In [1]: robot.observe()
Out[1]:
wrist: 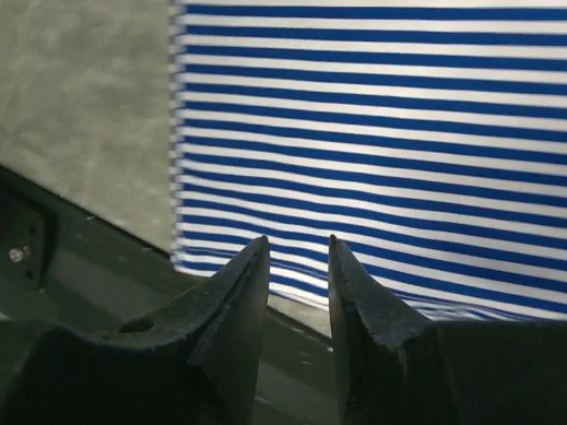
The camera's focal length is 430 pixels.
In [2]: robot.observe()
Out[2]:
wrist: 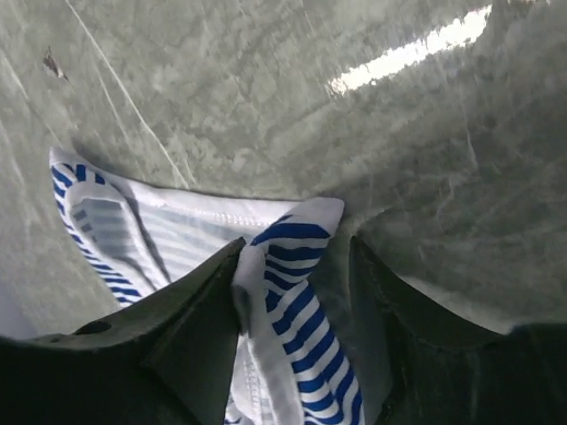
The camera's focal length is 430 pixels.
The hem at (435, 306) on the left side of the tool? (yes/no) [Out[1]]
no

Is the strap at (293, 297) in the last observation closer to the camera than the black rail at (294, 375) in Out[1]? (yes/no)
yes

